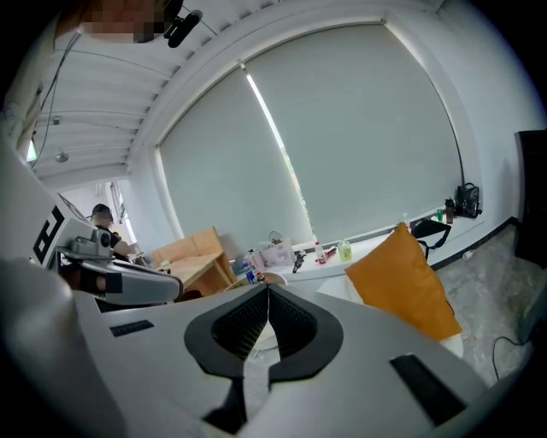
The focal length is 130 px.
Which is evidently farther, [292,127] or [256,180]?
[256,180]

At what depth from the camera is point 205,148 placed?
1.254 meters

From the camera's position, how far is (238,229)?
1.415 m

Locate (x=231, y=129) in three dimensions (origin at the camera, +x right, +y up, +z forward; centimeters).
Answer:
(-40.7, 90.4, 111.6)

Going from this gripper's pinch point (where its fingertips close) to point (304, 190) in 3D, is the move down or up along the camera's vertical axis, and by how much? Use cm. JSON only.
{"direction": "up", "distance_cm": 30.4}

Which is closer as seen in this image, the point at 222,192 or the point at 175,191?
the point at 222,192

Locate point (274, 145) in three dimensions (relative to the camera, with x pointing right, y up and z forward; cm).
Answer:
(2.6, 65.7, 106.0)

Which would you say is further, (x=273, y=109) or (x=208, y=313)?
(x=273, y=109)

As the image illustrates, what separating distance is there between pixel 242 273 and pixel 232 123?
158.1 cm

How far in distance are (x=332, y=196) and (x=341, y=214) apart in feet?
0.576

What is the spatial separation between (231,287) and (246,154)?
1.275 metres

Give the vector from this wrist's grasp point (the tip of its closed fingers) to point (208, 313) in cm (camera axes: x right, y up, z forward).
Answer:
(-2.9, 0.0, -4.7)

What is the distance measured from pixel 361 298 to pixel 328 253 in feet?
1.929

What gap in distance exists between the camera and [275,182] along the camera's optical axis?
1.160 m

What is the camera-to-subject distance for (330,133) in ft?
2.873

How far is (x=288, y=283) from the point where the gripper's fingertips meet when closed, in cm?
119.0

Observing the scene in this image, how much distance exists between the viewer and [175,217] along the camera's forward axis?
1.672m

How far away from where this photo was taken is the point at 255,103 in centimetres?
97.8

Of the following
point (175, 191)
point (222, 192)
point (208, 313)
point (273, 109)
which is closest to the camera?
point (208, 313)

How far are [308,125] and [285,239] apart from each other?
1044 millimetres

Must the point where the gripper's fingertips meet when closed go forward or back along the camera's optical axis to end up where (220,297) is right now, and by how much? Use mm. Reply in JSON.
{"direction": "back", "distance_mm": 25}

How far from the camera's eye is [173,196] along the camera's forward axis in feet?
5.284

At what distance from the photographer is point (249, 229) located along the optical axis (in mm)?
1380

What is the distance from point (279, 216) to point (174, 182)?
5.060 ft

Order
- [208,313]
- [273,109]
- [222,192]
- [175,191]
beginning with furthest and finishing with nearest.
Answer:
[175,191] → [222,192] → [273,109] → [208,313]

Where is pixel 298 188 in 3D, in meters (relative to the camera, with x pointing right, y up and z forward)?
(0.233, 0.271, 1.097)

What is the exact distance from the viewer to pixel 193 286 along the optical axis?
1.287 metres
